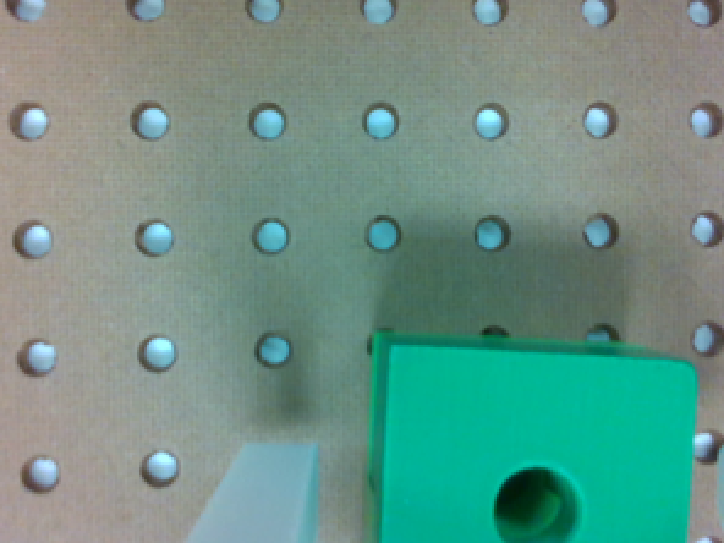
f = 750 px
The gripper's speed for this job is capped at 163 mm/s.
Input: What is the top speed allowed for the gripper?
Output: The gripper's speed is capped at 163 mm/s.
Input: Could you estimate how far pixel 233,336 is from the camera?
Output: 16.1 cm.
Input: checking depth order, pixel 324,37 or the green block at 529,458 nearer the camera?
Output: The green block at 529,458.
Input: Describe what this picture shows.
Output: A green block with a hole in it sits over a tan board full of round holes, with a pale grey gripper finger at the lower left.
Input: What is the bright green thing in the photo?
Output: It is a block with a round hole in its face.
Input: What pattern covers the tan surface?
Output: Rows of evenly spaced round holes
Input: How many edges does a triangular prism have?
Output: A triangular prism has nine edges.
